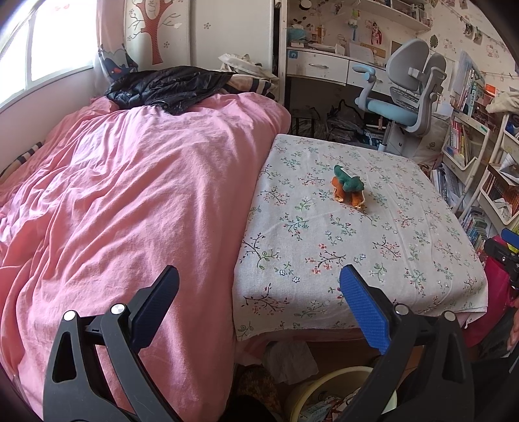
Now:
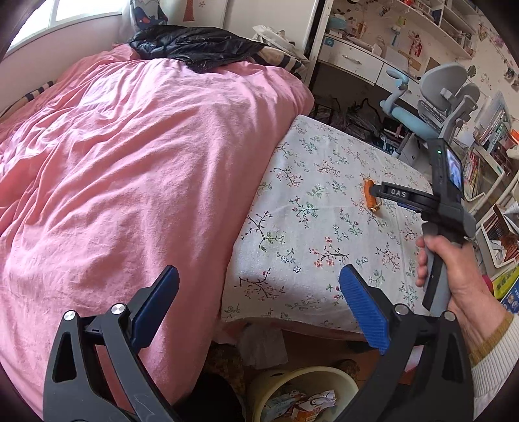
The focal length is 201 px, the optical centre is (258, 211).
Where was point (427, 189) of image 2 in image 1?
[416, 172]
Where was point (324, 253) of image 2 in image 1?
[321, 259]
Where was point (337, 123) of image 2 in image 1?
[320, 131]
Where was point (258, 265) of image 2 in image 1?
[259, 282]
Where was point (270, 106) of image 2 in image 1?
[248, 134]
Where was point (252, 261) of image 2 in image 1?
[252, 280]
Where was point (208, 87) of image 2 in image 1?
[187, 127]
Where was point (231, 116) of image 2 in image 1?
[212, 152]
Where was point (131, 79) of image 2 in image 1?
[115, 132]
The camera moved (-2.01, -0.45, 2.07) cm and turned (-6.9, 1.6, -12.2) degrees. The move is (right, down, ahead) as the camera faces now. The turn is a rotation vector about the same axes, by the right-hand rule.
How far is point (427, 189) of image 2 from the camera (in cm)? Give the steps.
Same point in image 1: (416, 172)
Lens distortion: too large to triangulate
Depth ≈ 44.9 cm
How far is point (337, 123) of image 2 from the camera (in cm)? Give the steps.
Same point in image 1: (320, 131)
Lens distortion: too large to triangulate
Depth ≈ 142.9 cm
